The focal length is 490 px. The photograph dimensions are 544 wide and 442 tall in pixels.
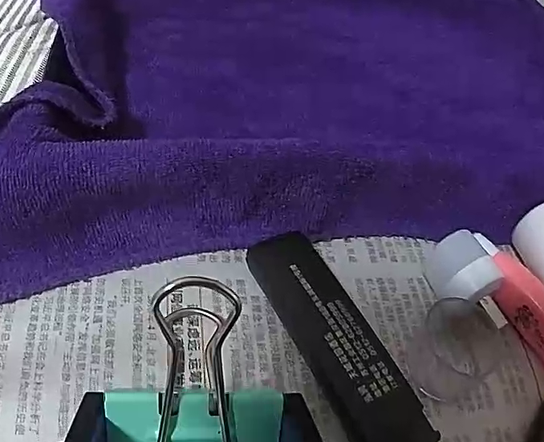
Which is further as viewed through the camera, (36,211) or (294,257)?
(294,257)

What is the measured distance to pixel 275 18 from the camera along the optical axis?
0.927ft

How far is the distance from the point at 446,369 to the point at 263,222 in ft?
0.246

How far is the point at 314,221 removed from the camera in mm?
159

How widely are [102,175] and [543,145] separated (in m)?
0.230

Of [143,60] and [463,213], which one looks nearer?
[463,213]

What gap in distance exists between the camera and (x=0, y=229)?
0.410 ft

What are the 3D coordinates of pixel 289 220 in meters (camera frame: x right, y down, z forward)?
(0.006, 0.000, 0.157)

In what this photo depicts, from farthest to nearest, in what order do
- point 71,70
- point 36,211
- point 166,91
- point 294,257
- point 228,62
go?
point 228,62
point 166,91
point 71,70
point 294,257
point 36,211

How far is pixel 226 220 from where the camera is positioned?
0.497 ft

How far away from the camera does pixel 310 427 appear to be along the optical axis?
9.4cm

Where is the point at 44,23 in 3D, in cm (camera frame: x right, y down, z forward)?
(-13.5, -12.8, 26.6)

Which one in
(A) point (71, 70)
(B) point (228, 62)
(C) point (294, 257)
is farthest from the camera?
(B) point (228, 62)

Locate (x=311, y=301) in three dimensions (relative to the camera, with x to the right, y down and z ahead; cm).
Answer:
(1.2, 2.3, 14.0)

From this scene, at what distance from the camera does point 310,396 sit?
0.431 ft

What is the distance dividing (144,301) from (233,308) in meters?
0.027

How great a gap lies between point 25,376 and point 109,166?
0.064 metres

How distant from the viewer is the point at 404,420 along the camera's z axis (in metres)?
0.119

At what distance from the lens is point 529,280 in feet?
0.509

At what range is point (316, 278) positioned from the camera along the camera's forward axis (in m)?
0.146

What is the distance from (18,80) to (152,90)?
74 mm

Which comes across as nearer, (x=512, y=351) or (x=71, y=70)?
(x=512, y=351)

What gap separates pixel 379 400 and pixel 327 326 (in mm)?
26
